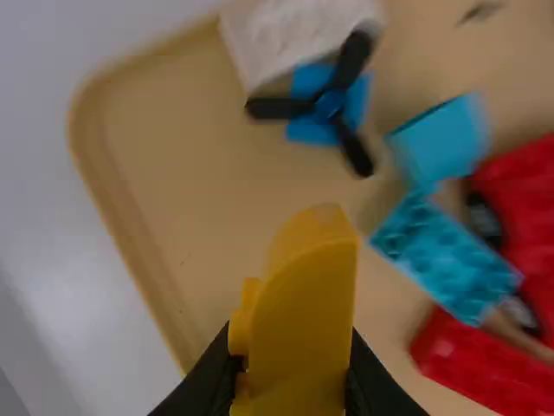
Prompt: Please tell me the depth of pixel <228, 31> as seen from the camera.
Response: Around 16.2 centimeters

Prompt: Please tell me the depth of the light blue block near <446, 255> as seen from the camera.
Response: Around 15.9 centimeters

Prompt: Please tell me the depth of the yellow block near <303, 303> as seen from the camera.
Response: Around 6.9 centimeters

